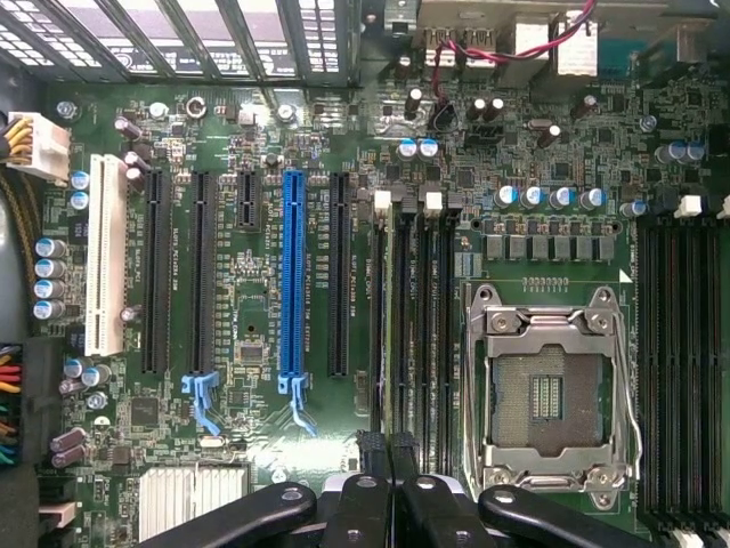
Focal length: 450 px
**Question:** Could you check which is nearer to the camera, pixel column 104, row 40 or pixel column 517, row 220?
**Answer:** pixel column 104, row 40

**Question:** What distance is pixel column 167, row 295 from the camera at, in m? Just the number.
**Answer:** 0.203

**Question:** Has pixel column 303, row 417 got more than 0.09 m of space between it and the camera? Reply YES or NO.
**Answer:** YES.

**Question:** camera to pixel column 510, row 147 distance pls
Use m. Just the number.
**Answer:** 0.212

**Question:** Please tell me the depth of pixel column 31, row 206 as seen from the camera. Use m. Just the number.
**Answer:** 0.200

**Question:** Distance, pixel column 303, row 417 to pixel column 104, row 40, in m? Just the number.
**Answer:** 0.175

**Question:** What's the camera's distance to pixel column 86, row 276, in m? Just the number.
**Answer:** 0.204

